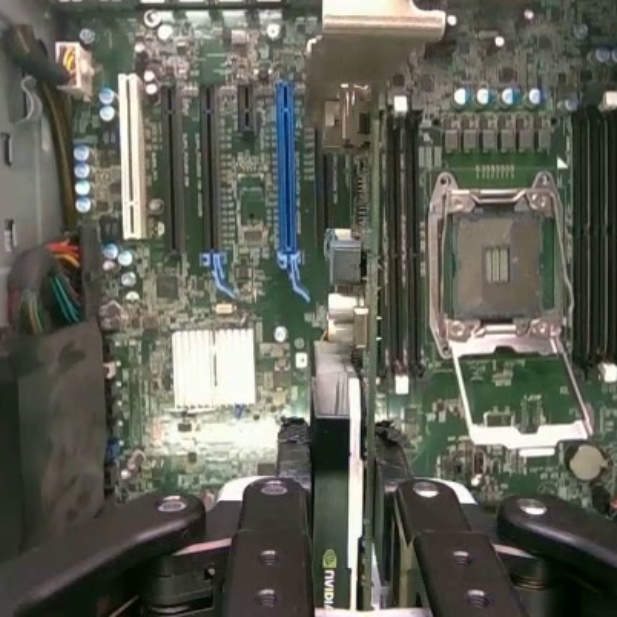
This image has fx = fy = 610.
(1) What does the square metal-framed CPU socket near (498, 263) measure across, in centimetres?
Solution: That'd be about 7.7cm.
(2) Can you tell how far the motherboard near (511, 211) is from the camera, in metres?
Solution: The depth is 0.335m.
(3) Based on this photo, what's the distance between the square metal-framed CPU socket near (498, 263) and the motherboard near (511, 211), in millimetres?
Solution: That's roughly 30mm.
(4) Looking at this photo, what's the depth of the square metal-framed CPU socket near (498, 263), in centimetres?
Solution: Maybe 33.6cm.
